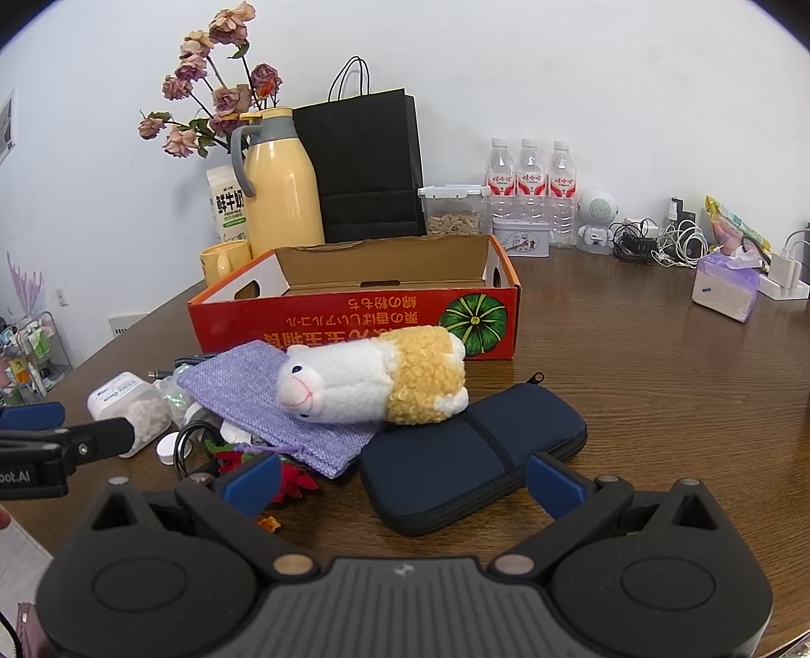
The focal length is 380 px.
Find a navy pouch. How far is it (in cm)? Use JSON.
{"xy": [426, 476], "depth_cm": 19.6}
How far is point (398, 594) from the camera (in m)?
0.049
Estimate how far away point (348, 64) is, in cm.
61.9
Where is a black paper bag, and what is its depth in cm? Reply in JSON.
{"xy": [361, 142], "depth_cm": 62.6}
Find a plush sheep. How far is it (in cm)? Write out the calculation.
Position in the image: (406, 375)
Edge pixels: (277, 384), (464, 372)
Size in the image = sqrt((464 - 277)^2 + (384 - 372)^2) = 187 px
Real size ≈ 11.0 cm
Distance from the camera = focal length * real size / size in the image = 380 * 11.0 / 187 = 22.4 cm
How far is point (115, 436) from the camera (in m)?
0.145
